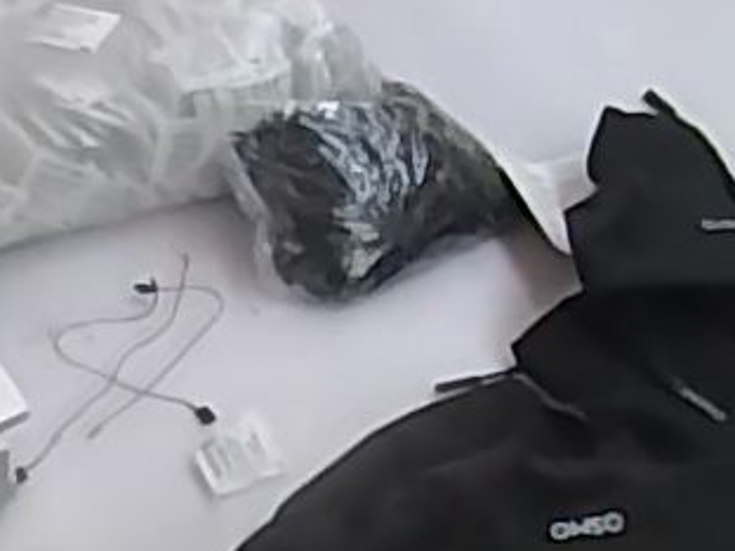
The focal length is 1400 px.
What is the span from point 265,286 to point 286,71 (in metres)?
0.122

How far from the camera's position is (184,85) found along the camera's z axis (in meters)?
0.768

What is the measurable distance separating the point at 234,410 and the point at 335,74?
0.207 metres

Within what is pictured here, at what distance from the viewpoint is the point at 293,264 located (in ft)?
2.500

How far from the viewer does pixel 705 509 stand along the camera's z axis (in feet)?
1.717

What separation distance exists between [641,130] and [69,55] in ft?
1.096

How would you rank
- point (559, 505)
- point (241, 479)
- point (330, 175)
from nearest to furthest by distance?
1. point (559, 505)
2. point (241, 479)
3. point (330, 175)

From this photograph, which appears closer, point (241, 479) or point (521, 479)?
point (521, 479)

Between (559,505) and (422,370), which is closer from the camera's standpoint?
(559,505)

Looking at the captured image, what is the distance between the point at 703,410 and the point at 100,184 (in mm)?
338

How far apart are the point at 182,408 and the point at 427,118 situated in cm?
21.8

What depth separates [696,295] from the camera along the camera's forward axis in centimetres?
71.4

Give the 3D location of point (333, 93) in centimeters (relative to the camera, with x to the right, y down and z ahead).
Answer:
(-1.9, -10.3, 78.3)

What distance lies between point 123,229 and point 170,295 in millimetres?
51

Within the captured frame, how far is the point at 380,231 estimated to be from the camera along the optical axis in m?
0.757

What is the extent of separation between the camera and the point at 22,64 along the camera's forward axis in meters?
0.767

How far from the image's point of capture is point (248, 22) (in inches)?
31.44

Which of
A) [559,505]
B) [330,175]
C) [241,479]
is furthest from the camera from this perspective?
[330,175]

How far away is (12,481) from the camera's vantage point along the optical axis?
2.199 feet

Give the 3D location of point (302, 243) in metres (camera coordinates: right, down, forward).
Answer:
(-0.035, -0.018, 0.759)

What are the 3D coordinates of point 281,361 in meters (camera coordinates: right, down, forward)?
(-0.045, 0.045, 0.736)

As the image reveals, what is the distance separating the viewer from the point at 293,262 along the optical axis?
0.761 m

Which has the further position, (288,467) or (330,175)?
(330,175)
